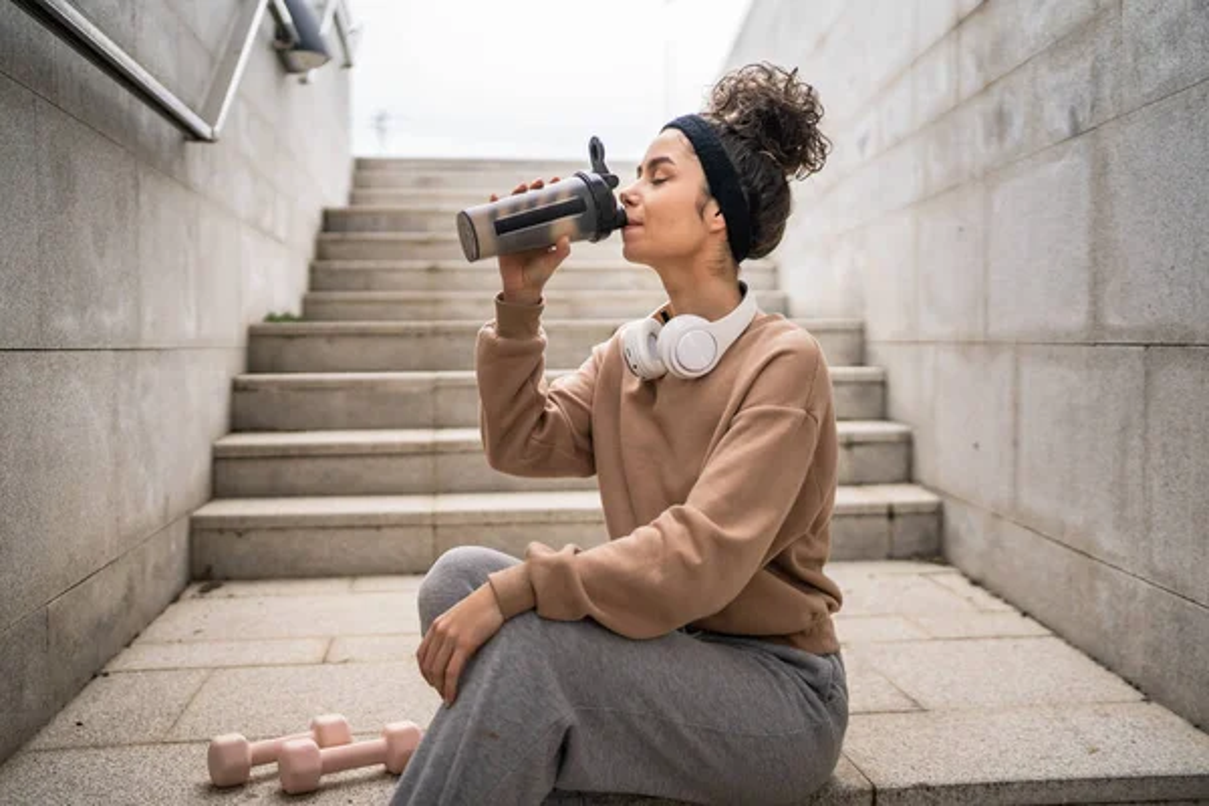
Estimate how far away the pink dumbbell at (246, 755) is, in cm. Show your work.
Endpoints: (206, 765), (352, 736)
Physical size ≈ 25.5 cm
Size in the image = √((352 − 206)² + (765 − 736)²) = 149 px
Focal length ≈ 990 px
Depth = focal length × physical size / size in the image = 990 × 25.5 / 149 = 169.4 cm
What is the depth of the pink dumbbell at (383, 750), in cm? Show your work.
Endpoints: (277, 769), (420, 741)
Physical size ≈ 25.3 cm
Size in the image = √((420 − 277)² + (769 − 741)²) = 146 px
Depth = focal length × physical size / size in the image = 990 × 25.3 / 146 = 171.6 cm
